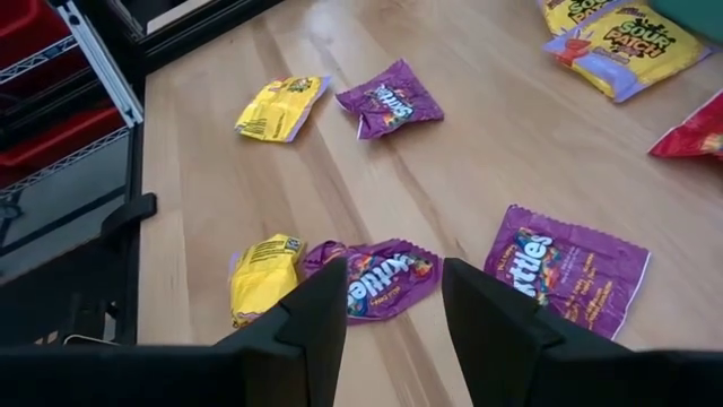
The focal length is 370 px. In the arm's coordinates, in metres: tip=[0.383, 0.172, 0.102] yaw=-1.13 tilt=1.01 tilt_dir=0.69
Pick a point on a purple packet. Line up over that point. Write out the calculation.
Purple packet: at (568, 265)
Where the gripper would land: (457, 350)
Error right in the picture ≈ 0.064 m
Error up in the picture ≈ 0.036 m
Picture right, in the arm's axes = (cos(yaw), sin(yaw)) = (cos(-1.13), sin(-1.13)) = (0.427, -0.904)
Picture up, in the arm's axes = (-sin(yaw), cos(yaw)) = (0.904, 0.427)
Move = error right · picture right + error up · picture up = 0.064 · (0.427, -0.904) + 0.036 · (0.904, 0.427) = (0.060, -0.042) m
Target = tip + move = (0.383, 0.172) + (0.060, -0.042) = (0.443, 0.130) m
Length of the move = √(0.060² + (-0.042)²) = 0.073 m
Lined up already (within 0.02 m)? 0.073 ≥ 0.02, so no
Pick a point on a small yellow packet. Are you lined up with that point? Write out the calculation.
Small yellow packet: at (264, 278)
Where the gripper would land: (457, 350)
Error right in the picture ≈ -0.103 m
Error up in the picture ≈ 0.042 m
Picture right, in the arm's axes = (cos(yaw), sin(yaw)) = (cos(-1.13), sin(-1.13)) = (0.427, -0.904)
Picture up, in the arm's axes = (-sin(yaw), cos(yaw)) = (0.904, 0.427)
Move = error right · picture right + error up · picture up = -0.103 · (0.427, -0.904) + 0.042 · (0.904, 0.427) = (-0.006, 0.111) m
Target = tip + move = (0.383, 0.172) + (-0.006, 0.111) = (0.377, 0.283) m
Length of the move = √((-0.006)² + 0.111²) = 0.111 m
Lined up (within 0.02 m)? 0.111 ≥ 0.02, so no
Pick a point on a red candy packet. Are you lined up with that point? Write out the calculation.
Red candy packet: at (694, 139)
Where the gripper would land: (457, 350)
Error right in the picture ≈ 0.148 m
Error up in the picture ≈ 0.101 m
Picture right, in the arm's axes = (cos(yaw), sin(yaw)) = (cos(-1.13), sin(-1.13)) = (0.427, -0.904)
Picture up, in the arm's axes = (-sin(yaw), cos(yaw)) = (0.904, 0.427)
Move = error right · picture right + error up · picture up = 0.148 · (0.427, -0.904) + 0.101 · (0.904, 0.427) = (0.155, -0.091) m
Target = tip + move = (0.383, 0.172) + (0.155, -0.091) = (0.538, 0.081) m
Length of the move = √(0.155² + (-0.091)²) = 0.180 m
Lined up (within 0.02 m)? 0.180 ≥ 0.02, so no
